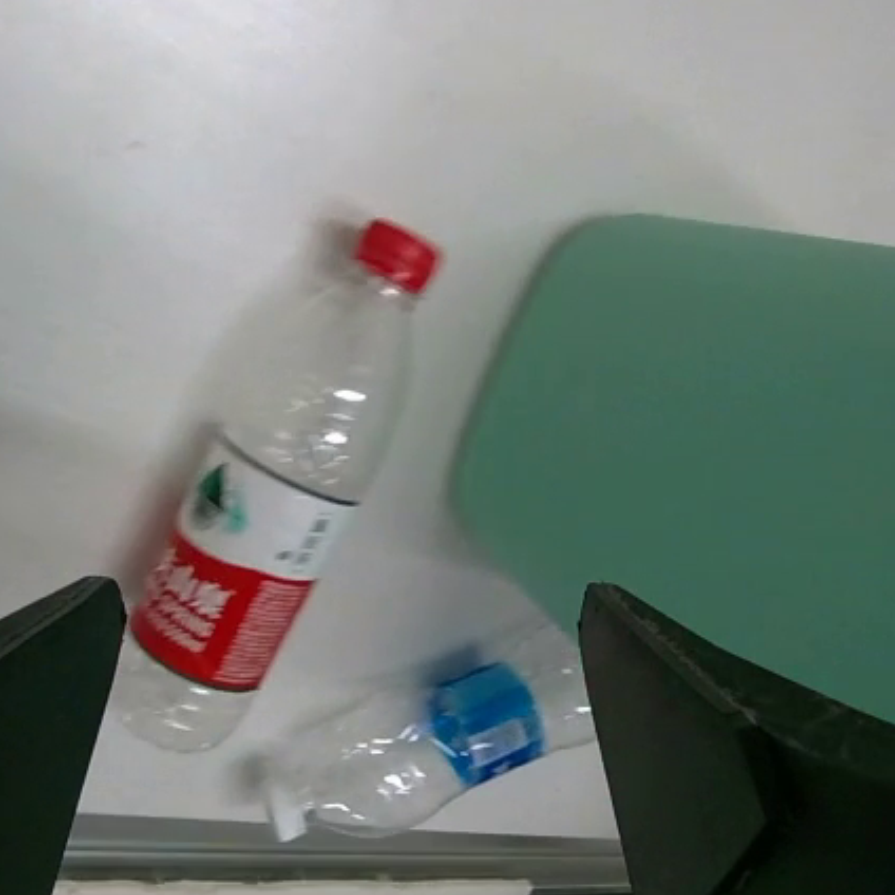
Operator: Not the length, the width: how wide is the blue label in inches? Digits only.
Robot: 2
